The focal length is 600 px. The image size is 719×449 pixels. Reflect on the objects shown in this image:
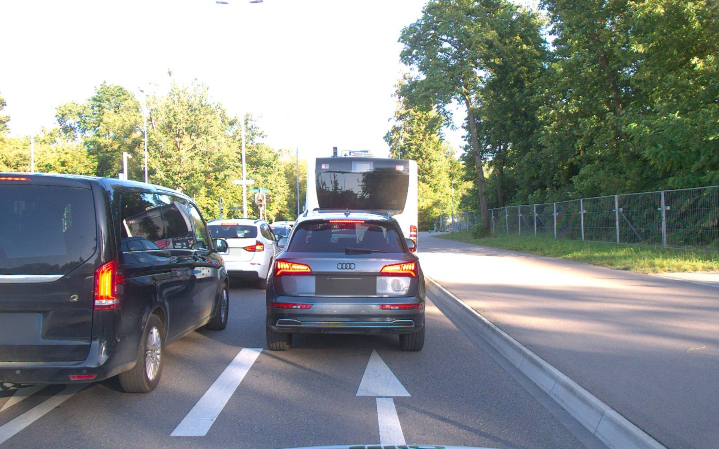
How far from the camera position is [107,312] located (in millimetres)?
4493

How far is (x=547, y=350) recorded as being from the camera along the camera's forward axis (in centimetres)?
648

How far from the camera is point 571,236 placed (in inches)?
1108

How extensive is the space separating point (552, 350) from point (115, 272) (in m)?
4.48

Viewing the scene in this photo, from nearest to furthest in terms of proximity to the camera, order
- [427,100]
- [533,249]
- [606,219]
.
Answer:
[533,249], [606,219], [427,100]

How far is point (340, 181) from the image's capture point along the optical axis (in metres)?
13.3

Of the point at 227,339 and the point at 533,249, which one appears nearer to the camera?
the point at 227,339

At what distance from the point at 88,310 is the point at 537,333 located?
507cm

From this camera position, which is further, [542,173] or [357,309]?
[542,173]

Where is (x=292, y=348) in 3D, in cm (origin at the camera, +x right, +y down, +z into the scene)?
(-84, 142, 703)

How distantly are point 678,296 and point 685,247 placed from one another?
9854mm

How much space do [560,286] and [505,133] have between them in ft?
100

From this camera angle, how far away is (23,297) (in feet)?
14.5

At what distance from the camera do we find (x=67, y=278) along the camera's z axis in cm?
448

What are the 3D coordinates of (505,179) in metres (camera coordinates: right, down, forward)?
(12.27, -3.46, 52.87)

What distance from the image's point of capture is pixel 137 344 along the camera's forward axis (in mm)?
4869

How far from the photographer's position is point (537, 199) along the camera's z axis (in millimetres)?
36487

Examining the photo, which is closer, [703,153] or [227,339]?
[227,339]

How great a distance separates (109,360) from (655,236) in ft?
73.6

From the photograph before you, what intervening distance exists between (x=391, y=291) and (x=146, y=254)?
2.68 m

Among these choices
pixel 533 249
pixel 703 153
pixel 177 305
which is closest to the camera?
pixel 177 305

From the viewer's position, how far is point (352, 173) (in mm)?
13263

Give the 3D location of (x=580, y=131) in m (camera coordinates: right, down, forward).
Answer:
(10.19, -4.05, 28.64)
